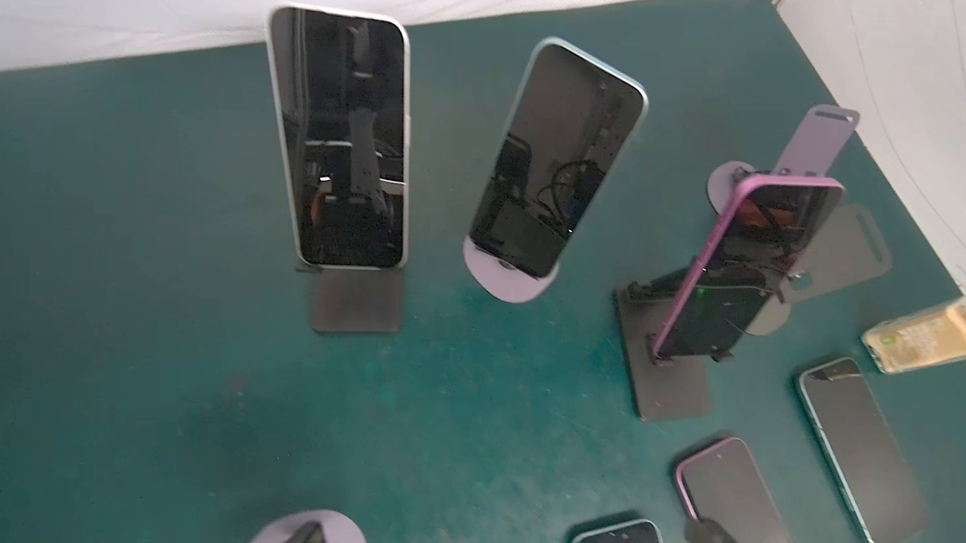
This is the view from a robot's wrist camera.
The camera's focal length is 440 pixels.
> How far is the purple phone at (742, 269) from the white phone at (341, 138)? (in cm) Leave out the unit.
26.3
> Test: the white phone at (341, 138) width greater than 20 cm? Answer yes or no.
no
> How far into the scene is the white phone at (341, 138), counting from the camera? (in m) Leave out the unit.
0.263
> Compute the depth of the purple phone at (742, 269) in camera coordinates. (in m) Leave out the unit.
0.288
